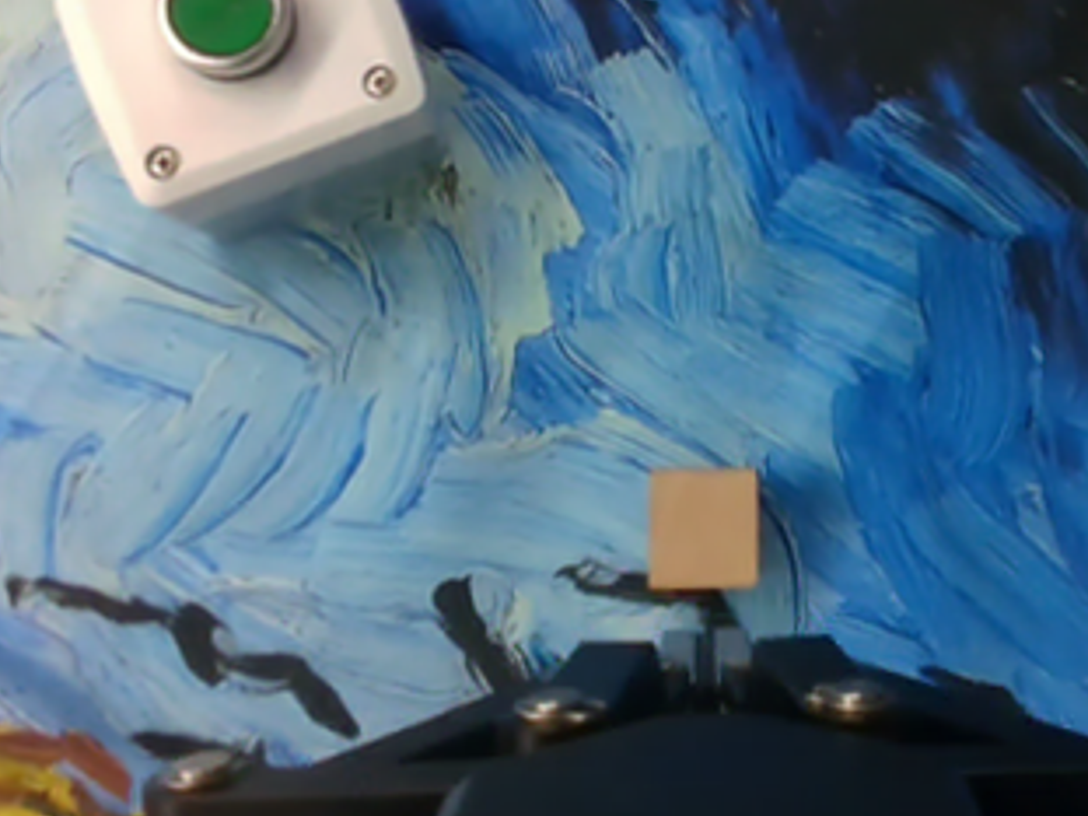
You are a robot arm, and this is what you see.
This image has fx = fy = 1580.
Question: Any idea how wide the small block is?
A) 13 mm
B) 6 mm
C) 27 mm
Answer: C

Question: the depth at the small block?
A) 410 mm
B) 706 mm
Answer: A

